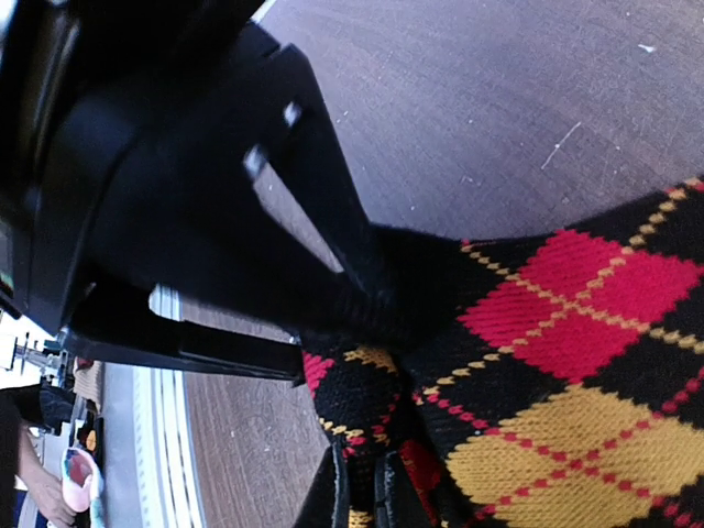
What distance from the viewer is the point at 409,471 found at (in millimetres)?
78

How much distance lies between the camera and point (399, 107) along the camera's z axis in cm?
14.7

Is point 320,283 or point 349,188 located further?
point 349,188

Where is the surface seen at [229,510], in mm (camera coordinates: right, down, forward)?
(-64, 125, 151)

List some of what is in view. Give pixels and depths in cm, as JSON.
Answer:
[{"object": "sock", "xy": [571, 330], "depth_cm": 7.0}]

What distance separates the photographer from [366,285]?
3.75 inches

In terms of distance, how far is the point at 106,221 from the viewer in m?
0.04

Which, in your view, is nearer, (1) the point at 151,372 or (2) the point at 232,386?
(2) the point at 232,386

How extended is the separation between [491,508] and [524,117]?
108mm

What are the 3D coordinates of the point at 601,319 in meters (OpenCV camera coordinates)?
(0.051, 0.012, 0.066)

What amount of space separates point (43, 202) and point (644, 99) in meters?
0.13

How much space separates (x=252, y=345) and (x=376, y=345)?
0.03m

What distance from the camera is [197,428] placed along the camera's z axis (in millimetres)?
195

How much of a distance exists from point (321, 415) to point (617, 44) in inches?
5.39

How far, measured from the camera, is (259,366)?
9.0 cm

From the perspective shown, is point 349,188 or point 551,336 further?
point 349,188

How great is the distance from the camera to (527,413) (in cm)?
7.0

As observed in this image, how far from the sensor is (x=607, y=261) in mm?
69
